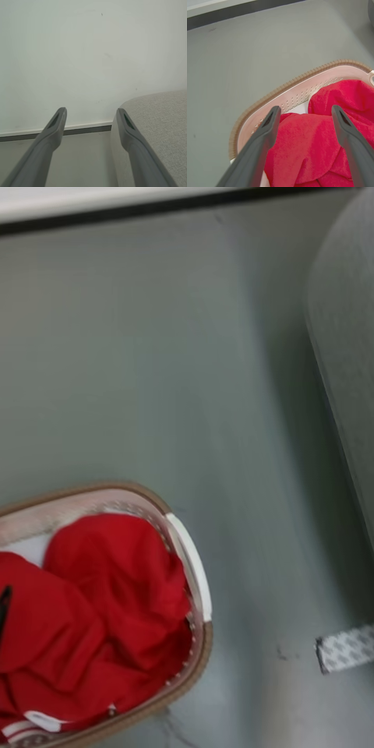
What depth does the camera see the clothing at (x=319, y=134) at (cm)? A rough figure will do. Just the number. 20
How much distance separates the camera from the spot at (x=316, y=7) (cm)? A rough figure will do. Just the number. 49
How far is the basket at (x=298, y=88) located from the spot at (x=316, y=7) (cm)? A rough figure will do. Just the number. 44
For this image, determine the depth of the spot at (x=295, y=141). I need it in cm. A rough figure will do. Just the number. 20
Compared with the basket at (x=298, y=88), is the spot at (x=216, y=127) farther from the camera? Yep
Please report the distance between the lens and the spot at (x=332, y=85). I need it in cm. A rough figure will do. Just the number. 25
